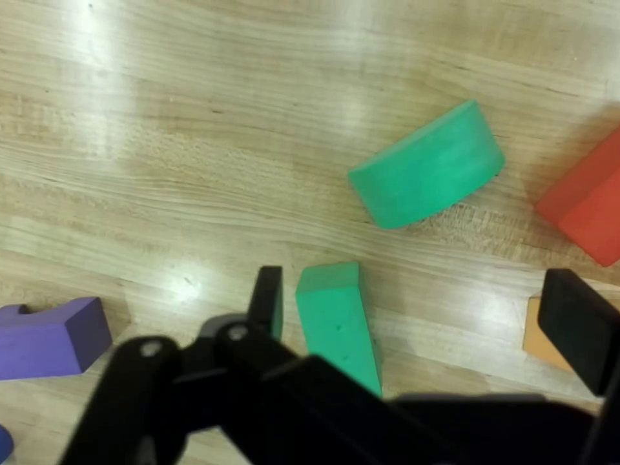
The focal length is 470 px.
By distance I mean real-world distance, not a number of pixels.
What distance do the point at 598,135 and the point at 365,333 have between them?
0.166m

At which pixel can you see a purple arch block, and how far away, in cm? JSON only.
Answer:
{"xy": [35, 342], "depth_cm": 29.7}

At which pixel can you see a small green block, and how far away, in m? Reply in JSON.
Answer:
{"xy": [336, 325], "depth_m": 0.266}

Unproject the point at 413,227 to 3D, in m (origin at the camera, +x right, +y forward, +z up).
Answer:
(0.062, 0.282, 0.003)

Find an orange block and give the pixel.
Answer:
[536, 337]

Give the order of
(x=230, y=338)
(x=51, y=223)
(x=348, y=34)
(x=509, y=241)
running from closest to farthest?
1. (x=230, y=338)
2. (x=348, y=34)
3. (x=509, y=241)
4. (x=51, y=223)

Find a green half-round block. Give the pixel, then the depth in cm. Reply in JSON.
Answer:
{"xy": [428, 167], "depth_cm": 22.9}

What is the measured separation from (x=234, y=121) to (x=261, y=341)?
193mm

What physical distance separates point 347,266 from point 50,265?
20.1 centimetres

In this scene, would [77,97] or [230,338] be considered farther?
[77,97]

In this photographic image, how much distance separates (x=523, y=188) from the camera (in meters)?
0.266

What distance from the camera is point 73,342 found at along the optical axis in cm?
29.6

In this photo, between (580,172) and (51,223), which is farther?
(51,223)

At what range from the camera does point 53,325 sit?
292 mm

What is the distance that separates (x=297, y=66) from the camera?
0.265m

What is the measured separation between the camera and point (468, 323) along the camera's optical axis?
296mm

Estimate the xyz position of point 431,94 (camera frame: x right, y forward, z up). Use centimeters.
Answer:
(6.7, 25.8, 7.6)

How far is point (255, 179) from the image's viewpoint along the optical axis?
0.941ft

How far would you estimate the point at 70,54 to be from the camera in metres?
0.282

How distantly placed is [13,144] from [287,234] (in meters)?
0.181

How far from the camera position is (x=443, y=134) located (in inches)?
8.96
